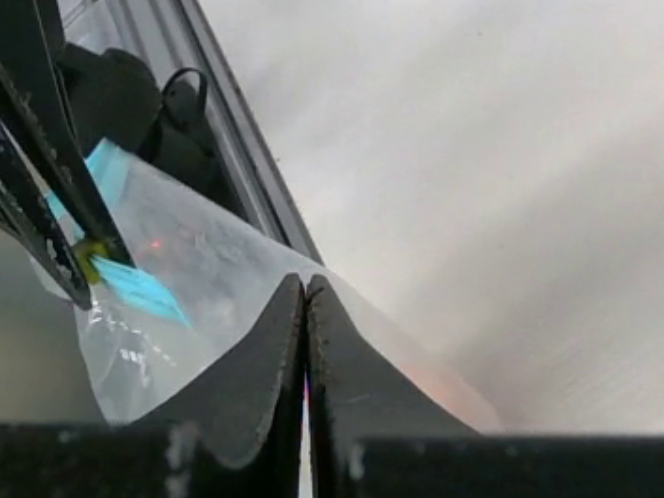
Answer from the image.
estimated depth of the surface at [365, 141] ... 52 centimetres.
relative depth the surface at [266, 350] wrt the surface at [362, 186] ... -39 centimetres.
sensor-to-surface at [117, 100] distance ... 48 centimetres.
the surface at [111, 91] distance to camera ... 48 centimetres.
